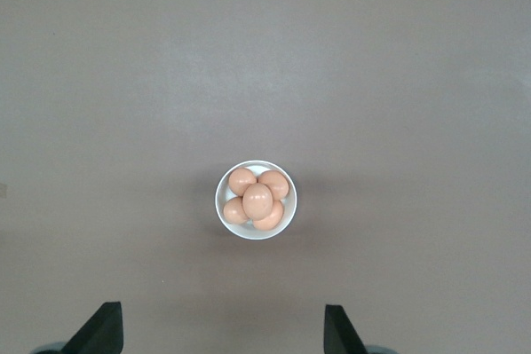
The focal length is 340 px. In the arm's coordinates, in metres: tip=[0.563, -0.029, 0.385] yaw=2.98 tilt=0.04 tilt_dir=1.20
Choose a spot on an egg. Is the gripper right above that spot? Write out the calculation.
Egg: pixel (257, 198)
Going straight down, the gripper lands at: (241, 192)
Offset right in the picture ≈ 0.024 m
Offset up in the picture ≈ -0.004 m
Picture right, in the arm's axes = (cos(yaw), sin(yaw)) = (cos(2.98), sin(2.98)) = (-0.987, 0.161)
Picture up, in the arm's axes = (-sin(yaw), cos(yaw)) = (-0.161, -0.987)
Move = offset right × picture right + offset up × picture up = 0.024 × (-0.987, 0.161) + (-0.004) × (-0.161, -0.987) = (-0.023, 0.008) m
Goal = tip + move = (0.563, -0.029) + (-0.023, 0.008) = (0.540, -0.021) m
Distance to move = √((-0.023)² + 0.008²) = 0.024 m
Lined up (within 0.02 m)? 0.024 ≥ 0.02, so no
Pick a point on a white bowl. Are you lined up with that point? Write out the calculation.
White bowl: pixel (245, 230)
Going straight down, the gripper lands at: (241, 192)
Offset right in the picture ≈ 0.006 m
Offset up in the picture ≈ -0.060 m
Picture right, in the arm's axes = (cos(yaw), sin(yaw)) = (cos(2.98), sin(2.98)) = (-0.987, 0.161)
Picture up, in the arm's axes = (-sin(yaw), cos(yaw)) = (-0.161, -0.987)
Move = offset right × picture right + offset up × picture up = 0.006 × (-0.987, 0.161) + (-0.060) × (-0.161, -0.987) = (0.004, 0.060) m
Goal = tip + move = (0.563, -0.029) + (0.004, 0.060) = (0.567, 0.031) m
Distance to move = √(0.004² + 0.060²) = 0.060 m
Lined up (within 0.02 m)? 0.060 ≥ 0.02, so no
